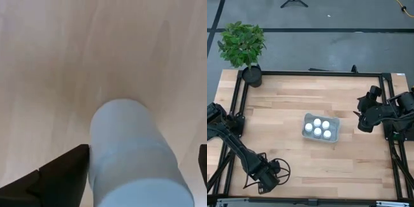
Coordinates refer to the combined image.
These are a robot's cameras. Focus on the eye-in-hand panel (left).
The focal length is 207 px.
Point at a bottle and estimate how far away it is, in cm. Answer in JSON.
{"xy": [132, 160], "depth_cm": 7.9}
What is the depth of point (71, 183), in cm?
8.3
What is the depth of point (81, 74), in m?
0.122
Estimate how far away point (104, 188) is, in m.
0.074
